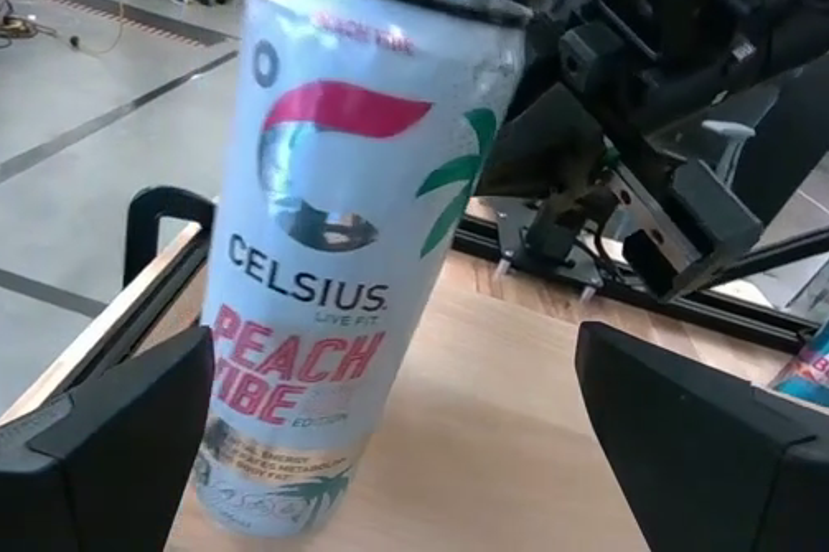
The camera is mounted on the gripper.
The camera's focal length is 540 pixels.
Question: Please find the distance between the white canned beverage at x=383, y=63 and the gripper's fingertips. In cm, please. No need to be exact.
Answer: about 6 centimetres

